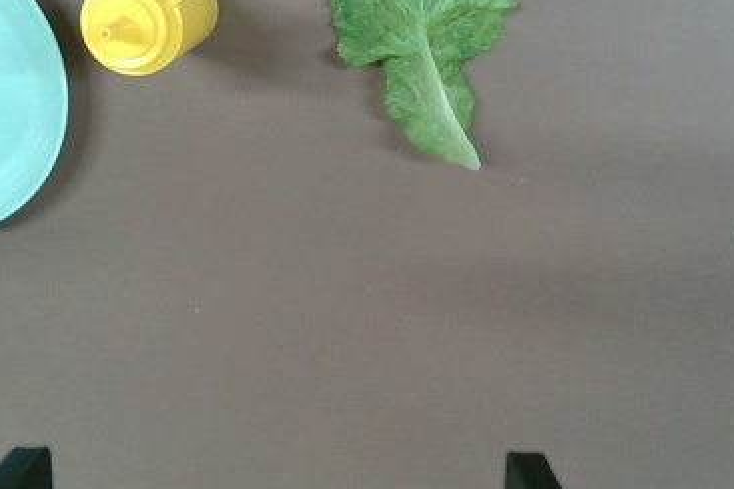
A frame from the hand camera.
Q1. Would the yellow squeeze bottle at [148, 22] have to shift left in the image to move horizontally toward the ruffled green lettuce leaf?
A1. No

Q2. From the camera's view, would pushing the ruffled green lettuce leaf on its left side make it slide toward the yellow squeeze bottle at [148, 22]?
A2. No

